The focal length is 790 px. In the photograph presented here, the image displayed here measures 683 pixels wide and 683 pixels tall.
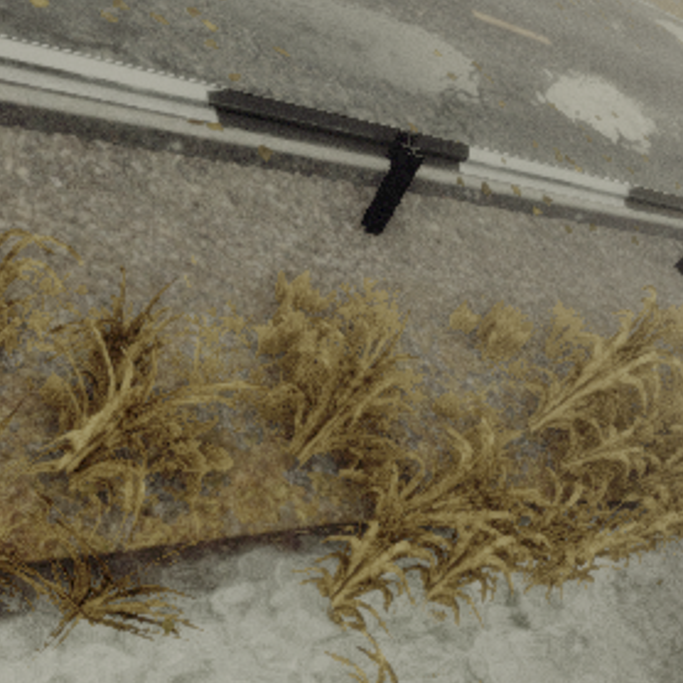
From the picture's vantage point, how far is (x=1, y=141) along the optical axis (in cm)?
668

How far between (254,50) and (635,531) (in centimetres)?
608

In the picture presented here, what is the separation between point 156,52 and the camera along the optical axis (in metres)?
8.03

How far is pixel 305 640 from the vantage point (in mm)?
5218

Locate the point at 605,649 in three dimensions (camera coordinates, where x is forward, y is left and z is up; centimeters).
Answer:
(604, -222, -258)

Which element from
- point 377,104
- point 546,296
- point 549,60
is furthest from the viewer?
point 549,60

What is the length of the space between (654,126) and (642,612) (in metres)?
8.90

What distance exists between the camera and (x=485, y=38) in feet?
38.6

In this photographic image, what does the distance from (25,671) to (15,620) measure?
0.98ft

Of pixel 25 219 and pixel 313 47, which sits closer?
pixel 25 219

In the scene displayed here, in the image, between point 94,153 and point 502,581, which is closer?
point 502,581

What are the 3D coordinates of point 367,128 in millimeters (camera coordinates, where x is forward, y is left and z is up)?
(7405, -290, 1797)

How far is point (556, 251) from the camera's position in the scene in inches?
369

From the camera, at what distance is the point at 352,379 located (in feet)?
16.6

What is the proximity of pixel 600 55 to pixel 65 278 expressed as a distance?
10741 millimetres

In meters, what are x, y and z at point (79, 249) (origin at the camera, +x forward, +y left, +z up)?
(6.31, 1.84, 0.60)

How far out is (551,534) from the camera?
216 inches

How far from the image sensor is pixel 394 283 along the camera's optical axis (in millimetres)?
7633

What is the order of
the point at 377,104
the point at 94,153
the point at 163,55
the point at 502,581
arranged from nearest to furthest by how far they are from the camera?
the point at 502,581
the point at 94,153
the point at 163,55
the point at 377,104

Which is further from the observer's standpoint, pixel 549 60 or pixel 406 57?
pixel 549 60

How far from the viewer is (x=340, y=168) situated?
8287mm

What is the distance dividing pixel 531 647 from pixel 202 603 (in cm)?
261

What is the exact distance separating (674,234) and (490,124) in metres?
3.14
